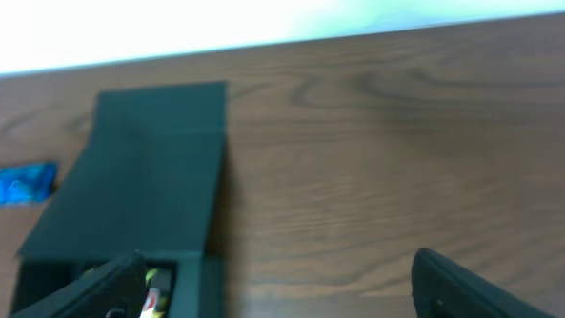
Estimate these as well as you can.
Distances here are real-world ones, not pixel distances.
Q1. Pixel (236, 225) to pixel (316, 207), how far?
A1. That's roughly 10.3 cm.

Q2. Looking at this photo, is pixel (157, 270) or pixel (497, 22) farther from where the picture was taken?
A2. It would be pixel (497, 22).

Q3. How far from the camera would you say pixel (495, 296) is?
A3. Estimated at 6.5 cm.

